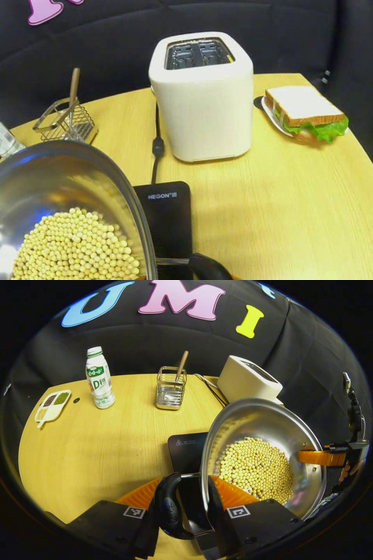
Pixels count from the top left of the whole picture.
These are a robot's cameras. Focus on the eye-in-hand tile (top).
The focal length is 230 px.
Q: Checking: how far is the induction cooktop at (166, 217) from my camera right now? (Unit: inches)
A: The camera is 8.9 in from the induction cooktop at (166, 217).
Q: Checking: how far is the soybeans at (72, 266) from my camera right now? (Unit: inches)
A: The camera is 6.2 in from the soybeans at (72, 266).
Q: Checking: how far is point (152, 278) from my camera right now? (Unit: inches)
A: The camera is 3.7 in from point (152, 278).
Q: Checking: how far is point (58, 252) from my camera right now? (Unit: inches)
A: The camera is 6.8 in from point (58, 252).
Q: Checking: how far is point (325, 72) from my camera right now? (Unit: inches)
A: The camera is 29.4 in from point (325, 72).
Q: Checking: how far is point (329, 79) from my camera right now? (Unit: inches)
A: The camera is 30.6 in from point (329, 79).
